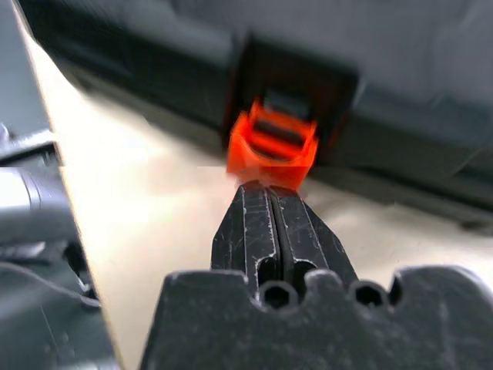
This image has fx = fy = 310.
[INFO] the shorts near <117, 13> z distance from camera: shorts not visible
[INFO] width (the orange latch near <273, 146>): 3 cm
